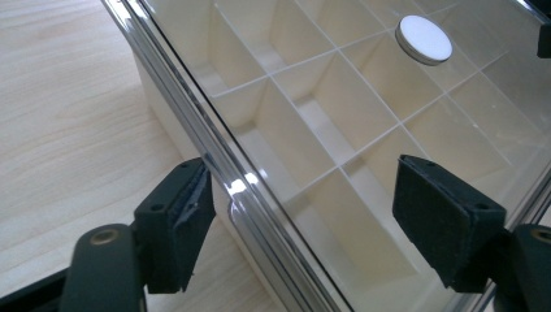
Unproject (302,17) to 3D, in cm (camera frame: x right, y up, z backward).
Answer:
(1.8, 9.6, -19.4)

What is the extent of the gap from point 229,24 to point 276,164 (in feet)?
0.299

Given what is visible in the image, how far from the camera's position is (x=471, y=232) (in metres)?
0.065

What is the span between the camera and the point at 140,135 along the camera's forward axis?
0.174m

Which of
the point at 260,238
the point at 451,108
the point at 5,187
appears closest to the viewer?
the point at 260,238

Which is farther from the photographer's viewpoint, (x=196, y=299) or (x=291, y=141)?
(x=291, y=141)

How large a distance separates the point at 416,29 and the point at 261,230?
157mm

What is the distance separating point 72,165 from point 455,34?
33.9 centimetres

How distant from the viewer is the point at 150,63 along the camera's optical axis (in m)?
0.089

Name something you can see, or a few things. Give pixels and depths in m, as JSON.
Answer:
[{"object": "disc", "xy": [424, 39], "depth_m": 0.162}]

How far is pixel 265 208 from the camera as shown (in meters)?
0.075

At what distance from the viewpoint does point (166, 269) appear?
2.67 inches

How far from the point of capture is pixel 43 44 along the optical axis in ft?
0.591

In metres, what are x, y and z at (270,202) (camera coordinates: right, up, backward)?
(-0.001, -0.012, -0.076)

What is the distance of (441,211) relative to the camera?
2.96 inches

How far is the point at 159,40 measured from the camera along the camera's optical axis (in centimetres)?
9.1

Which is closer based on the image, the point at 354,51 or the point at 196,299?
the point at 196,299

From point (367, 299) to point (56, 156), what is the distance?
0.198 metres
